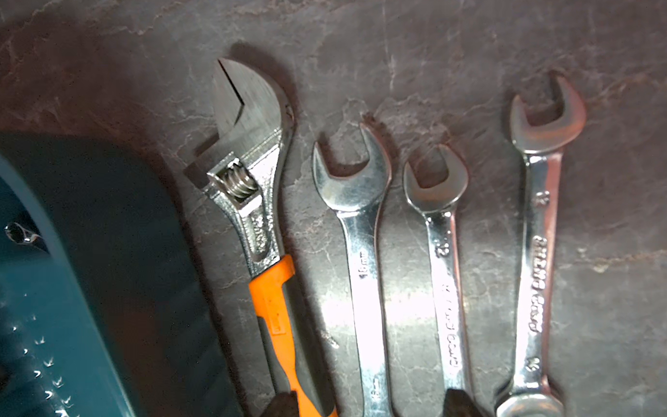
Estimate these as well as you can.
State how much farther from the camera the surface at (67,358) is than the surface at (505,410). Answer in cm.
7.5cm.
Please report the distance between the lens and the surface at (260,208). Answer in cm.
15.3cm.
What distance separates the surface at (505,410) from the surface at (422,295)? Answer in cm.
6.6cm.
Check whether the distance from the camera to the surface at (363,33) is below 10cm. Return a boolean.
False
